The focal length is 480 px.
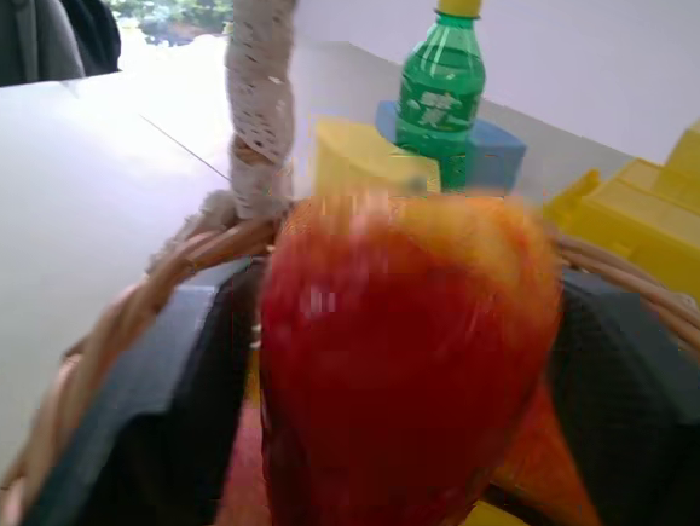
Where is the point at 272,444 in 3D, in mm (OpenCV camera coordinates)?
(-13, 31, 81)

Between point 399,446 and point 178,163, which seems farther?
point 178,163

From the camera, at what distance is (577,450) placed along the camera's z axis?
77 millimetres

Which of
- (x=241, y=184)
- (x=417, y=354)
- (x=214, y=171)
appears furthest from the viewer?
(x=214, y=171)

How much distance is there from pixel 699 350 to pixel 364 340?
5.13 inches

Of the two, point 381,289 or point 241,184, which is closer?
point 381,289

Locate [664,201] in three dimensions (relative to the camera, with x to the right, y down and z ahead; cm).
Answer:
(19.1, -3.7, 28.8)

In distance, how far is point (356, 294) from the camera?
2.70 inches

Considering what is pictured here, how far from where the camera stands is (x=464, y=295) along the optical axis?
0.068 metres

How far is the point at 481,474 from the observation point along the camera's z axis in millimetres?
76

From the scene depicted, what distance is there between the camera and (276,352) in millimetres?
75

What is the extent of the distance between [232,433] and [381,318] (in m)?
0.033

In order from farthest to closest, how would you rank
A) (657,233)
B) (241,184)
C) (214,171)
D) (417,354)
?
(214,171), (657,233), (241,184), (417,354)

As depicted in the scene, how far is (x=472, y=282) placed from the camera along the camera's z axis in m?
0.068

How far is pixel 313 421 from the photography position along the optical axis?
0.072 m

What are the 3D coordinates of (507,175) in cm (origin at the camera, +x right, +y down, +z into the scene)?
(14.3, -7.9, 43.3)

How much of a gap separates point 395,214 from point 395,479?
4.0cm

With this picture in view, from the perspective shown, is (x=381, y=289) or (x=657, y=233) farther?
(x=657, y=233)

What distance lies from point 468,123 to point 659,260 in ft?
0.553

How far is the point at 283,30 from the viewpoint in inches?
5.31

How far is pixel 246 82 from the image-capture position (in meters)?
0.138

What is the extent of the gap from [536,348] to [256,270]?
2.09 inches

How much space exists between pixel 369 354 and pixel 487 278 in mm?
20
